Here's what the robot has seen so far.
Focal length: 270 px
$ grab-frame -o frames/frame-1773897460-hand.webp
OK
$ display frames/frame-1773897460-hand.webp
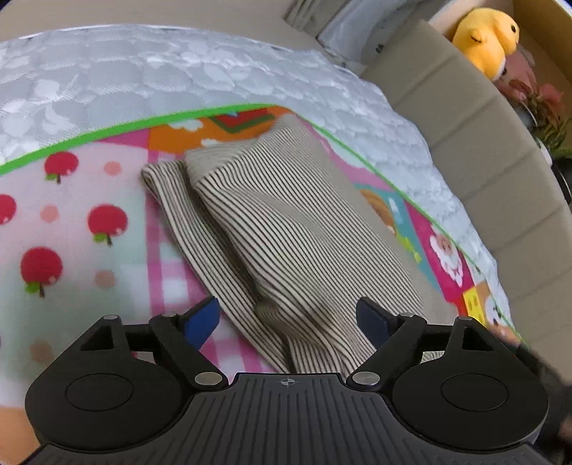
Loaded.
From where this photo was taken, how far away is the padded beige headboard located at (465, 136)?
about 623 mm

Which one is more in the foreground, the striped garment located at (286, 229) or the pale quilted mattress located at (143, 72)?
the striped garment

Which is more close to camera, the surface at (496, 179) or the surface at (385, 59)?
the surface at (496, 179)

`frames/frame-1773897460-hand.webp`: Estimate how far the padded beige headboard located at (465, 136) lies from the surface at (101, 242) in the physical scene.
about 858 mm

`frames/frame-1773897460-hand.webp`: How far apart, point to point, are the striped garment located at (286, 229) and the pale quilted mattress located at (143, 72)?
about 276 mm

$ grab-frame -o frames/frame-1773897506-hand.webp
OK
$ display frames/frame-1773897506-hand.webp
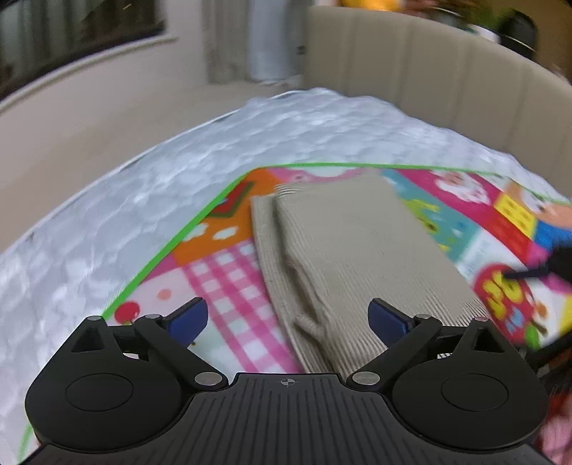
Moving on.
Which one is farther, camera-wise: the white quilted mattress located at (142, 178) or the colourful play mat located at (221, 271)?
the white quilted mattress

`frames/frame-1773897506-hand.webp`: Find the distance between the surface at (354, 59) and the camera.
about 712 mm

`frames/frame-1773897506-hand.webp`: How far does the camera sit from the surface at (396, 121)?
about 645 mm

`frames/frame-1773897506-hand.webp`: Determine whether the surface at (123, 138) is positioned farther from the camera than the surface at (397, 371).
yes

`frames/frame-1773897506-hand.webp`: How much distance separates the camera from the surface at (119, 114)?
about 1055 mm

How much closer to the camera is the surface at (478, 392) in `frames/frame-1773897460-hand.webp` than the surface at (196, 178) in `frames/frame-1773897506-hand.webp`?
372 mm

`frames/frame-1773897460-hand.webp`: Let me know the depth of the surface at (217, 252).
about 181 mm

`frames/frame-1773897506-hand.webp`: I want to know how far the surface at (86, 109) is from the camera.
about 891 mm

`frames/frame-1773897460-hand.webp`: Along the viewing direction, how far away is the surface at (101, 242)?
about 146 mm

